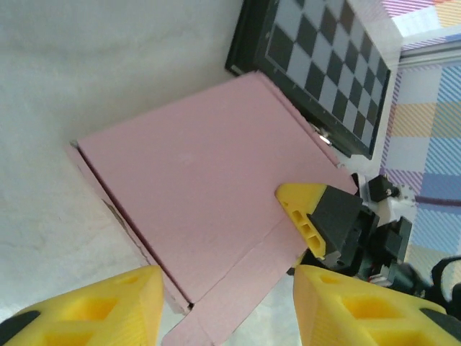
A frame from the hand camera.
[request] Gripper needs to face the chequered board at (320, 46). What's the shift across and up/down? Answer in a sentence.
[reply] You'd go 124mm to the right and 61mm up.
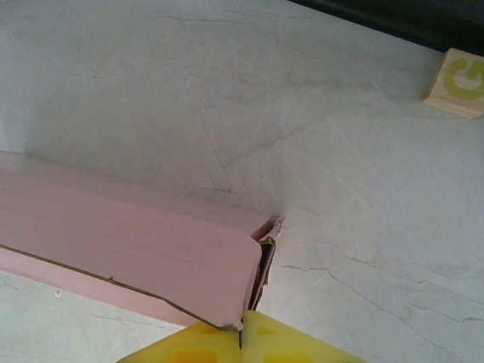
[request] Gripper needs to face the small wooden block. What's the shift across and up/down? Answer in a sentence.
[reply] You'd go 128mm to the right and 54mm up.
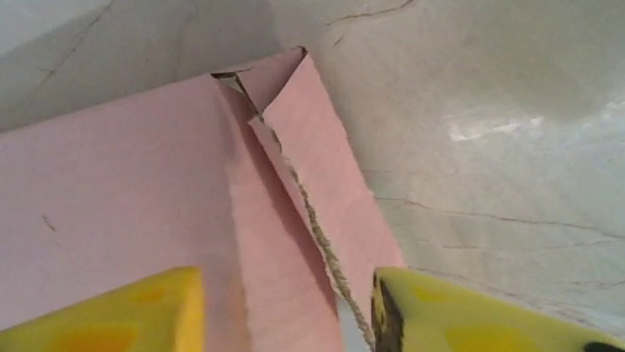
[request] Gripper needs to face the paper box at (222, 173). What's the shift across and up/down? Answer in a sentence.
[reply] You'd go 14mm to the left and 7mm up.
